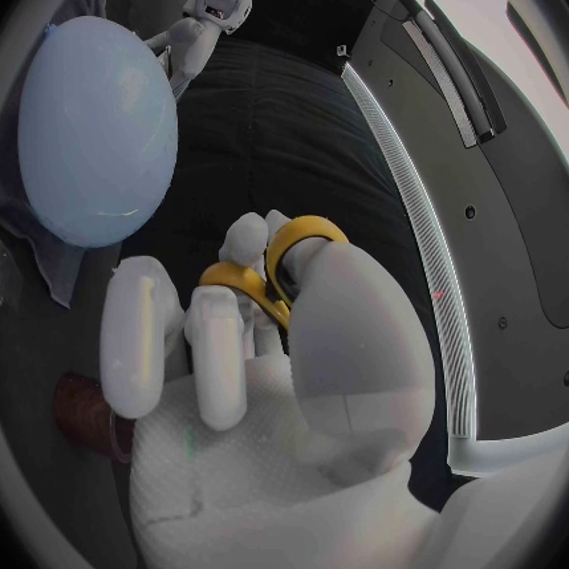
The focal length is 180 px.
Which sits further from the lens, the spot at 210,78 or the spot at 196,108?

The spot at 210,78 is the farther one.

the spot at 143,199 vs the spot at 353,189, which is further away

Farther: the spot at 353,189

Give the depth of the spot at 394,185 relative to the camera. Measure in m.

1.355 m from the camera.

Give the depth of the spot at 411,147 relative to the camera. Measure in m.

1.145 m from the camera.

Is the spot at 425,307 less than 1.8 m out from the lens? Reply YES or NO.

YES

